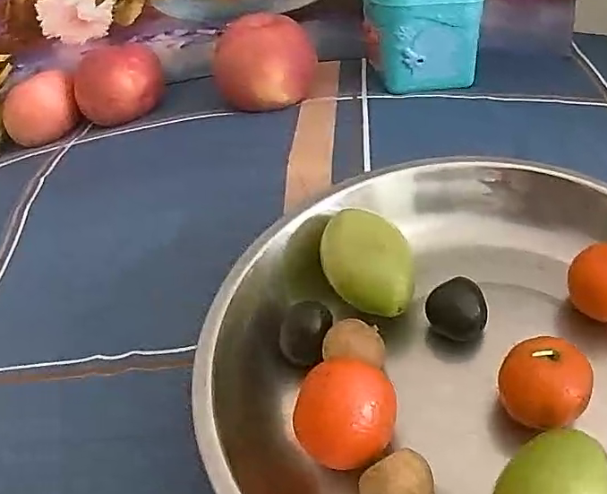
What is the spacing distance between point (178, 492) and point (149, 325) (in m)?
0.089

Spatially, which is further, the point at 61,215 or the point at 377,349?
the point at 61,215

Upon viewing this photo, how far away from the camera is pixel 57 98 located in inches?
16.51

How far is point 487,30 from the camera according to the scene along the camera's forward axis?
1.404 ft

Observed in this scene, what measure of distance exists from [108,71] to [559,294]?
356 millimetres

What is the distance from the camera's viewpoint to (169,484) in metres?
0.191

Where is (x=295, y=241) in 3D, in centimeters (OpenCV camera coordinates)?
(-0.3, -0.2, 24.5)

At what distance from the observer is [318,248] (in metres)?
0.251

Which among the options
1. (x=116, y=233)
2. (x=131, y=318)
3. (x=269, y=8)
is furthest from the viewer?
(x=269, y=8)

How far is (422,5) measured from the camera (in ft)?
1.126

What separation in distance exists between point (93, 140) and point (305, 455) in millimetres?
321

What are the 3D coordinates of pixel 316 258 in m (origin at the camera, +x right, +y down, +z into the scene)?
(0.006, 0.005, 0.250)

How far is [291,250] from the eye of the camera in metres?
0.244

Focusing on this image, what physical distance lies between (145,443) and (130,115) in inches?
11.40

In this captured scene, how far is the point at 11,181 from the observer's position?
39.5 cm

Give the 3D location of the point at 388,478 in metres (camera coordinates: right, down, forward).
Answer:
(0.026, 0.073, 0.161)

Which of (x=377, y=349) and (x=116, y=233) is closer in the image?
(x=377, y=349)

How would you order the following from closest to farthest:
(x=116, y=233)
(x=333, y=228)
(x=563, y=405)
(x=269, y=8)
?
(x=563, y=405) < (x=333, y=228) < (x=116, y=233) < (x=269, y=8)

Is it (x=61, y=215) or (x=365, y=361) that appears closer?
(x=365, y=361)

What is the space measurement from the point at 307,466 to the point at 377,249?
0.299ft

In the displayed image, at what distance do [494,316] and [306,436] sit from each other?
10.5cm

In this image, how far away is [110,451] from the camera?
0.207 m

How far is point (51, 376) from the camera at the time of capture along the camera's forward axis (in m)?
0.243
